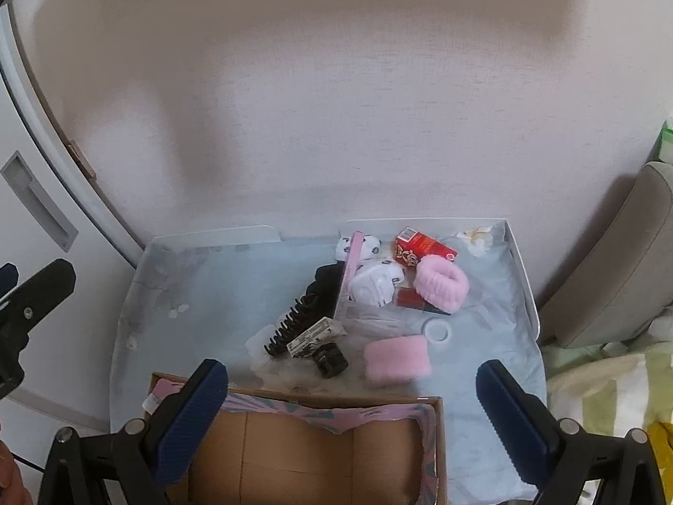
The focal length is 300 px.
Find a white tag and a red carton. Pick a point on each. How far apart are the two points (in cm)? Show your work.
White tag: pixel (312, 335), depth: about 32.6 cm
Red carton: pixel (424, 249), depth: about 37.4 cm
Difference in the image plane: about 17.1 cm
Depth difference = 37.4 - 32.6 = 4.8 cm
Total distance = sqrt(difference in the image plane^2 + depth difference^2) = sqrt(17.1^2 + 4.8^2) = 17.8 cm
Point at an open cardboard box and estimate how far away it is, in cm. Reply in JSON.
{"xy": [302, 470], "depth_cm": 27.6}
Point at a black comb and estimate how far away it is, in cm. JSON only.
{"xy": [289, 330], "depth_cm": 35.5}
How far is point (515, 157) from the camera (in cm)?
30.8
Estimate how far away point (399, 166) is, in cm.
34.5
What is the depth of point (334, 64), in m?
0.237
